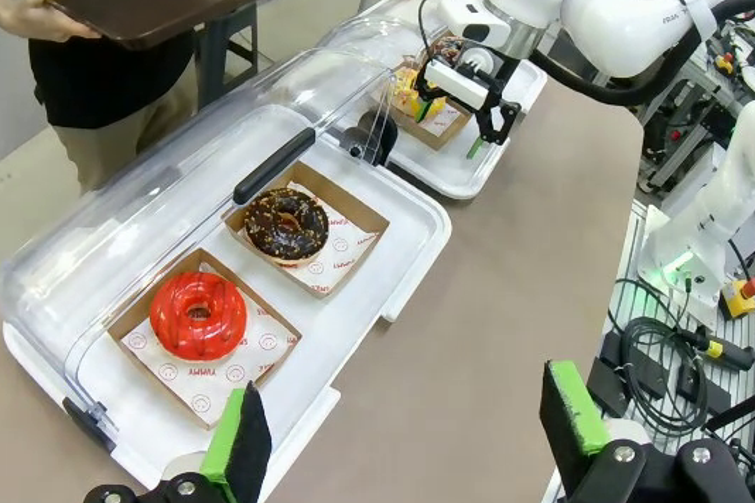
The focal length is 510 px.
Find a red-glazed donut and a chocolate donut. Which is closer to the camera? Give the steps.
Red-glazed donut: at (198, 312), depth: about 49.8 cm
Chocolate donut: at (287, 226), depth: about 58.9 cm
Compare the depths: 49.8 < 58.9
Closer to the camera: red-glazed donut
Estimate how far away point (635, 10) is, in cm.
44.4
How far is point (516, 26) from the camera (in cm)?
53.4
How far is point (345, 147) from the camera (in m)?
0.72
